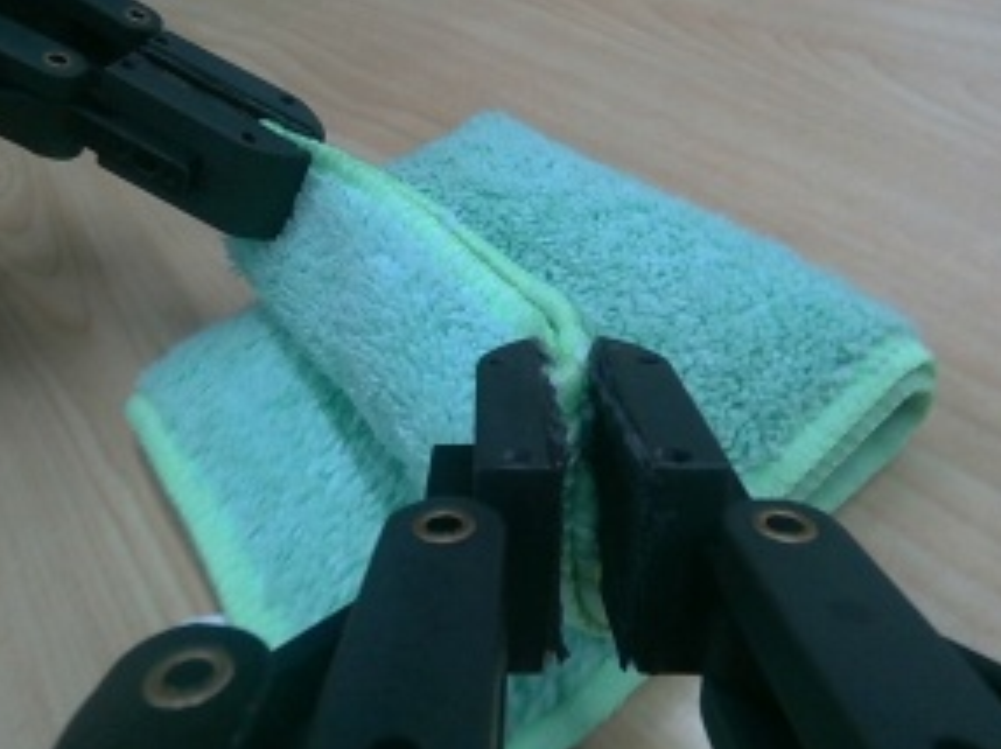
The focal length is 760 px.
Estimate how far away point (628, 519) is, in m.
0.077
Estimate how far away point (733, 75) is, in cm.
24.8
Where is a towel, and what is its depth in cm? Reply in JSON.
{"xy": [460, 250], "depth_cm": 12.1}
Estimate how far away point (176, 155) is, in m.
0.146
